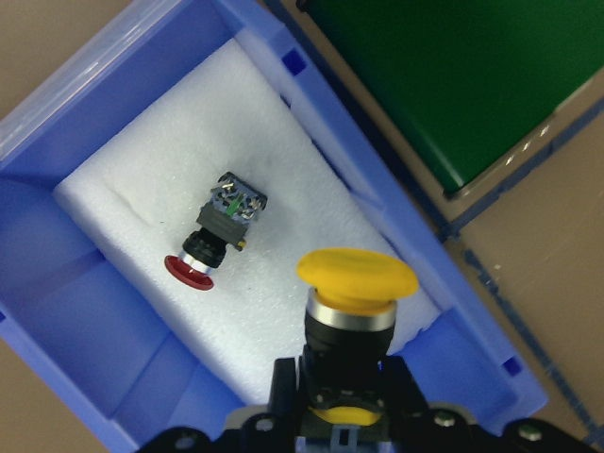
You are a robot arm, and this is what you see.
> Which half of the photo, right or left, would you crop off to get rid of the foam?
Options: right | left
left
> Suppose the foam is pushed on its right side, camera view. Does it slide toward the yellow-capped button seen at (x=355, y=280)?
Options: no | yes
no
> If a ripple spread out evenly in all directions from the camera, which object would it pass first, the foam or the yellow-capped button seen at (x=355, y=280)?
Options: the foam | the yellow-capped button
the yellow-capped button
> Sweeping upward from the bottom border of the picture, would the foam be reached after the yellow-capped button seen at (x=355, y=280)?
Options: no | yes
yes
